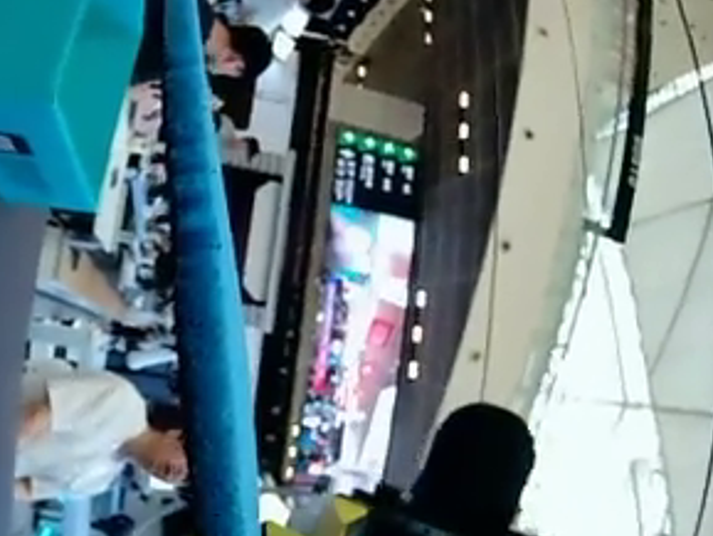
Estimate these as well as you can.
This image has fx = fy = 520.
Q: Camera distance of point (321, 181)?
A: About 7.07m.
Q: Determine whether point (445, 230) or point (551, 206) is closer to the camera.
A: Point (551, 206), it seems.
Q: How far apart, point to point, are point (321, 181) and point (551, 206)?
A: About 3.11m apart.
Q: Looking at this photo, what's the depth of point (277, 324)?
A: About 7.08m.
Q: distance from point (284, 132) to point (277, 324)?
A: Around 2.75m.
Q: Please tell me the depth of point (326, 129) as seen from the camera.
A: Somewhere near 7.14m.
